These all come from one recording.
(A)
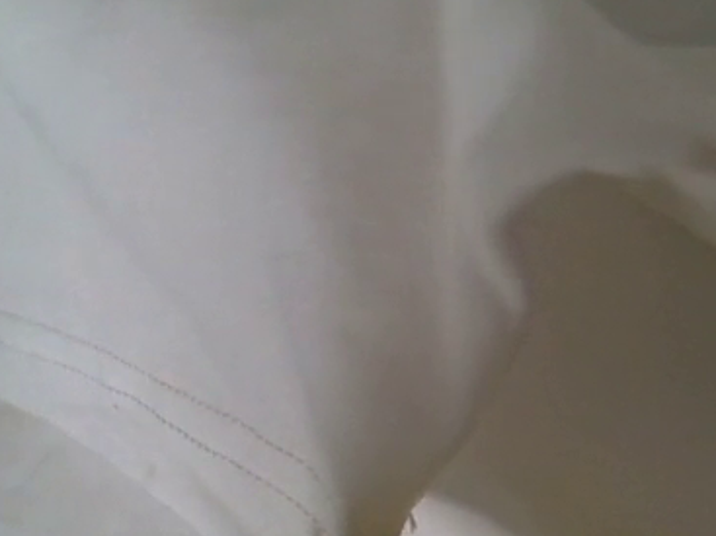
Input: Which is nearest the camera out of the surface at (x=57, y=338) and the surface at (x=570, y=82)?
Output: the surface at (x=570, y=82)
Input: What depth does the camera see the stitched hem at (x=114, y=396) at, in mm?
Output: 151 millimeters
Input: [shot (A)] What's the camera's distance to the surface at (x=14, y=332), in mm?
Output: 163 millimeters
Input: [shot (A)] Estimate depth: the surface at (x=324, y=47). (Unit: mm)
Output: 123 millimeters
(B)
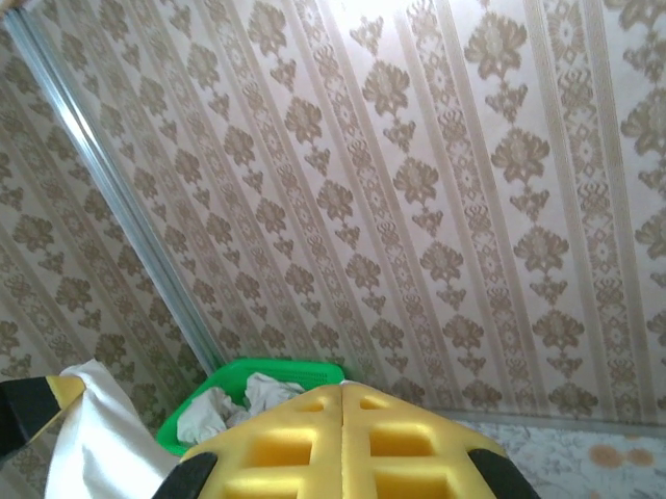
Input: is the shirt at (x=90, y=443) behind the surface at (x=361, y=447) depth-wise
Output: yep
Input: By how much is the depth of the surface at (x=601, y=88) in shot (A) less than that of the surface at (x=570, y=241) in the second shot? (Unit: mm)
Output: 428 millimeters
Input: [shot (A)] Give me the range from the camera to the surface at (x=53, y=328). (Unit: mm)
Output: 158 millimeters
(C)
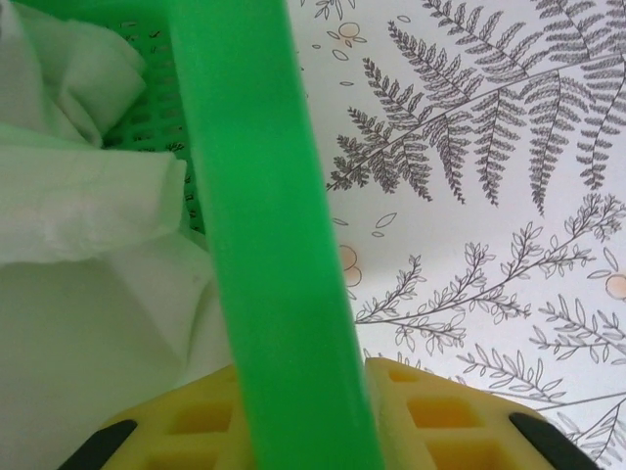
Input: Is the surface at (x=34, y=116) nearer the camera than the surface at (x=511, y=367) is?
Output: yep
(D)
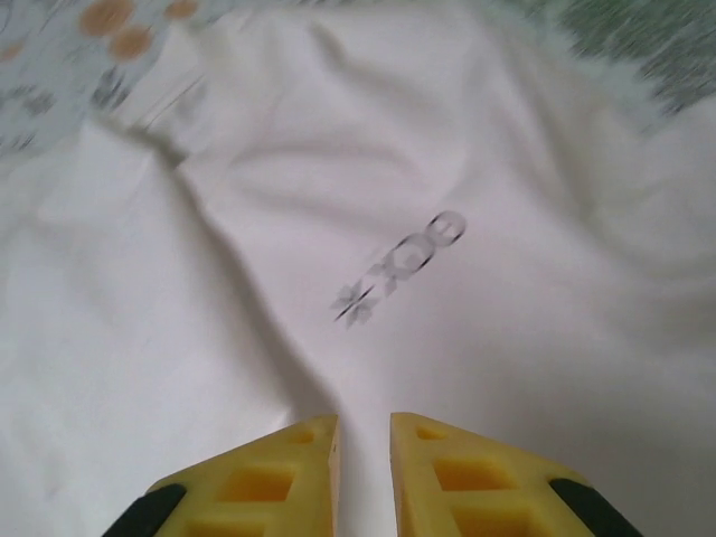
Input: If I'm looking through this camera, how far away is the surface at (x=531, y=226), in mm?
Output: 178 millimeters
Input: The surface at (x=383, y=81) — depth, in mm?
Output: 223 millimeters
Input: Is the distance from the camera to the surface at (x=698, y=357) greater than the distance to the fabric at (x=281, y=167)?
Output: nope
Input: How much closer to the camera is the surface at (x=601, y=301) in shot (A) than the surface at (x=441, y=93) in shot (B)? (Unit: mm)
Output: 409 millimeters
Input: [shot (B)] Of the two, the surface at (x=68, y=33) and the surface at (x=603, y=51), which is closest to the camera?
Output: the surface at (x=603, y=51)
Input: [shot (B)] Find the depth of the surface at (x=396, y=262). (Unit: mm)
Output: 666 millimeters
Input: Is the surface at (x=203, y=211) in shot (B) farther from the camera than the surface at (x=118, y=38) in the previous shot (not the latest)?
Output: yep
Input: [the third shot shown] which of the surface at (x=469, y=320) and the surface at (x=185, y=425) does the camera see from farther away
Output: the surface at (x=469, y=320)
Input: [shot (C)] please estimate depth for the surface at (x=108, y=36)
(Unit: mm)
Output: 130 millimeters
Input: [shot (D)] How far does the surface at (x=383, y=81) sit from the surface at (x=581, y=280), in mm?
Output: 136 millimeters
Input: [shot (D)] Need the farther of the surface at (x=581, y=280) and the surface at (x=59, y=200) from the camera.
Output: the surface at (x=59, y=200)
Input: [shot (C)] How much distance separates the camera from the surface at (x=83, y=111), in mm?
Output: 128 millimeters
